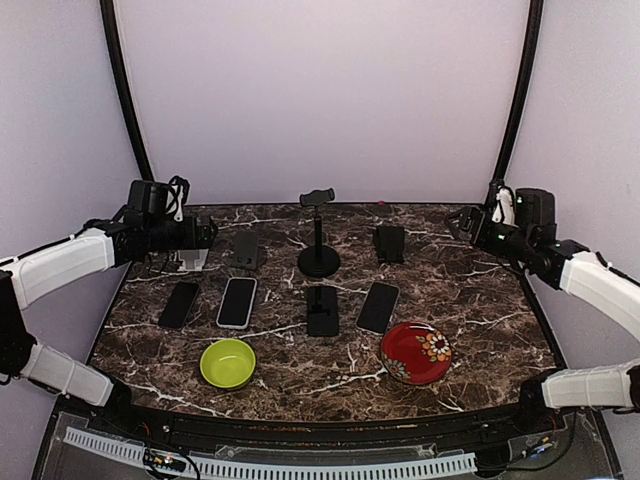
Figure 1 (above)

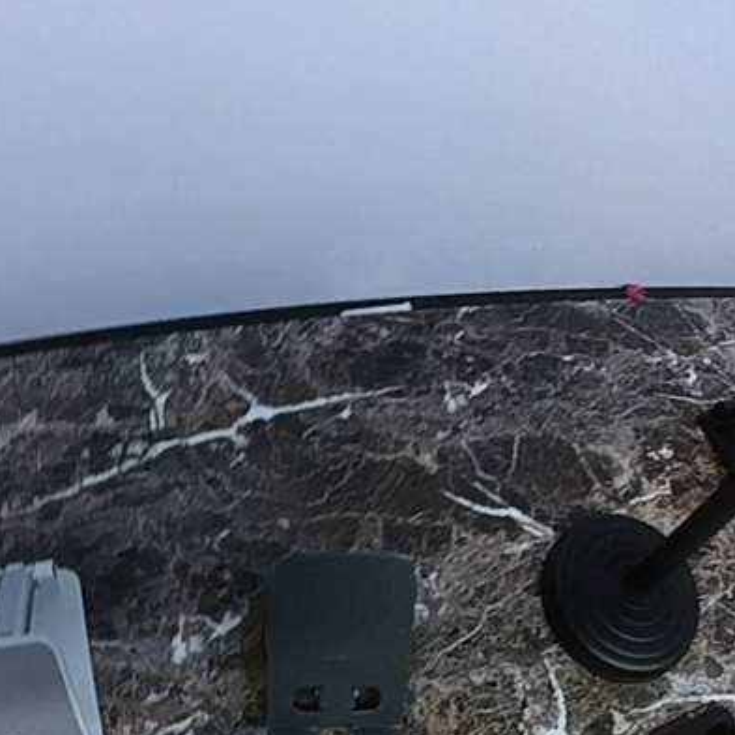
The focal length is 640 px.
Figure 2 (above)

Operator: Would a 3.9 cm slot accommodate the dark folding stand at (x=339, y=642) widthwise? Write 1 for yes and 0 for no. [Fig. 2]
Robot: 0
